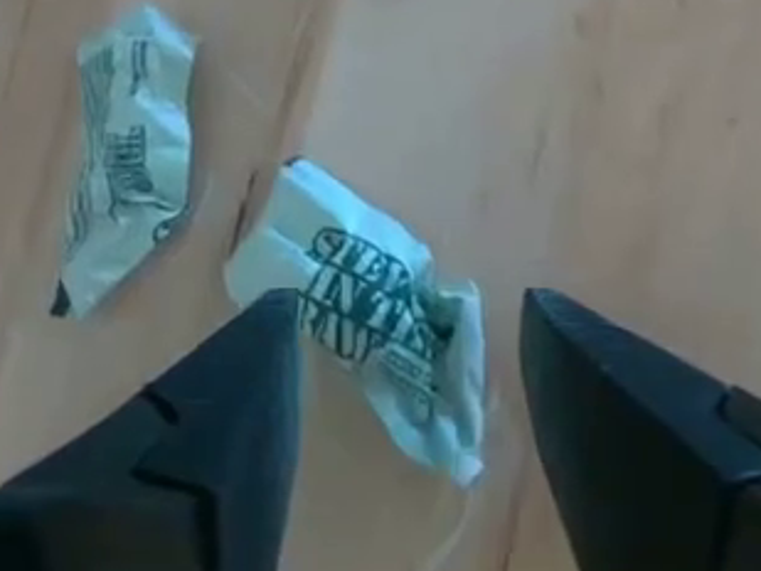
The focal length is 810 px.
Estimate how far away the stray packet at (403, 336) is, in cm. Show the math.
Actual span ≈ 4.4 cm
Opposite edges: (265, 213), (481, 406)
Span in the image = sqrt((481 - 265)^2 + (406 - 213)^2) = 290 px
Distance from the camera = focal length * actual span / span in the image = 810 * 4.4 / 290 = 12.3 cm
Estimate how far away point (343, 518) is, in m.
0.118
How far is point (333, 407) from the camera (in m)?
0.122
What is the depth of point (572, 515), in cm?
9.1
